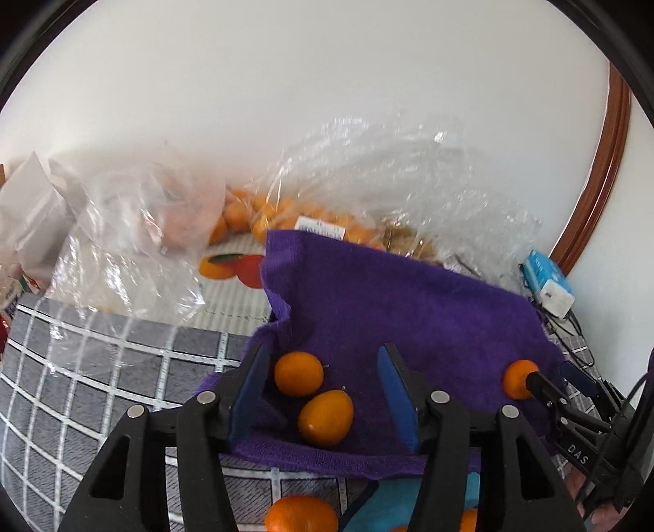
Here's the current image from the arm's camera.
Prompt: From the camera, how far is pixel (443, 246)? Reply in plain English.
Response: I'd say 293mm.

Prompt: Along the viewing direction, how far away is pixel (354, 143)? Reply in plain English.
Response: Maybe 262mm.

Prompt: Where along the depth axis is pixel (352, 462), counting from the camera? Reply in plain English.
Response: Pixel (352, 462) sits about 108mm away.

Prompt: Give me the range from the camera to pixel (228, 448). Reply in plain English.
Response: Pixel (228, 448) sits about 58mm away.

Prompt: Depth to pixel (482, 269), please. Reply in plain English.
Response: 299mm or so.

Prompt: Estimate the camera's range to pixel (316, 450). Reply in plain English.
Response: Depth: 112mm.

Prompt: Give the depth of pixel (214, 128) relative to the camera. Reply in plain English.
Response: The camera is 275mm from pixel (214, 128).

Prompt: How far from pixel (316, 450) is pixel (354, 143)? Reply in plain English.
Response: Straight line: 298mm.

